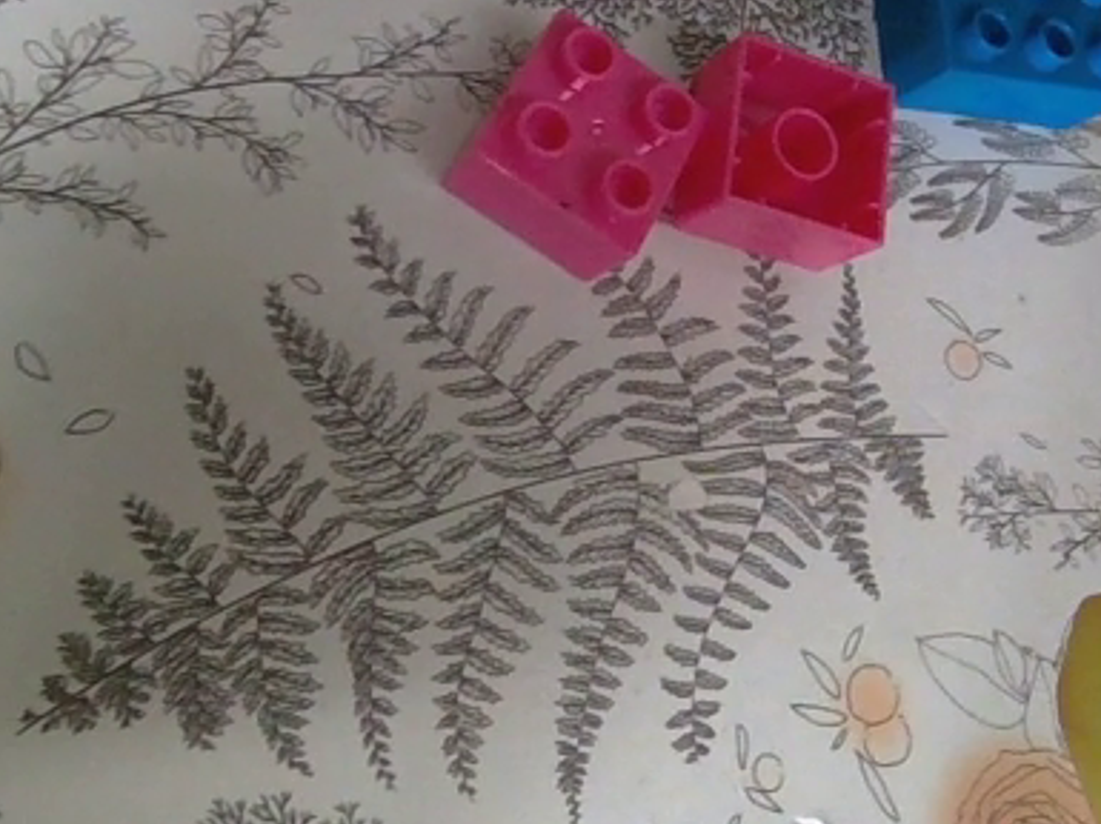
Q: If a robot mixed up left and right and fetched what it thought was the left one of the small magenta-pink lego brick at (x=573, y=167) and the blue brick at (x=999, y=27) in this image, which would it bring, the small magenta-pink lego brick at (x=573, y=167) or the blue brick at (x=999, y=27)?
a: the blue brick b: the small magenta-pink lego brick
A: a
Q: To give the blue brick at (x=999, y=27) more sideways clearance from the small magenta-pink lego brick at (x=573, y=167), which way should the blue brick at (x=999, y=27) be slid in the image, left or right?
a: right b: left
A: a
